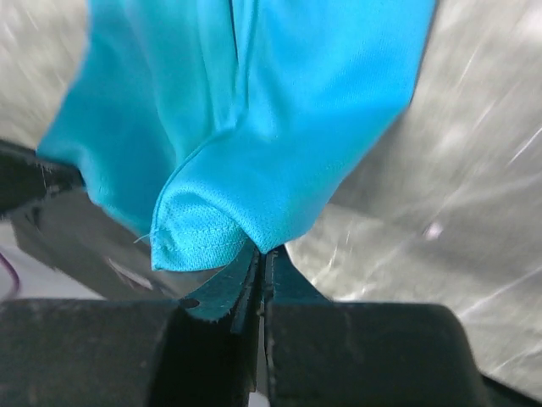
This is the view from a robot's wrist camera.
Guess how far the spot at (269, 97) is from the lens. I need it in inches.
Approximately 7.2 in.
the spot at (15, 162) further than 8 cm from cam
yes
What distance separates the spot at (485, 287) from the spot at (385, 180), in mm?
They're about 78 mm apart.
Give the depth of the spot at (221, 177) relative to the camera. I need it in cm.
I'd estimate 14.4 cm.
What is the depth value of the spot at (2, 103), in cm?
It's roughly 30.7 cm from the lens.
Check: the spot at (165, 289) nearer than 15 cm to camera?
no
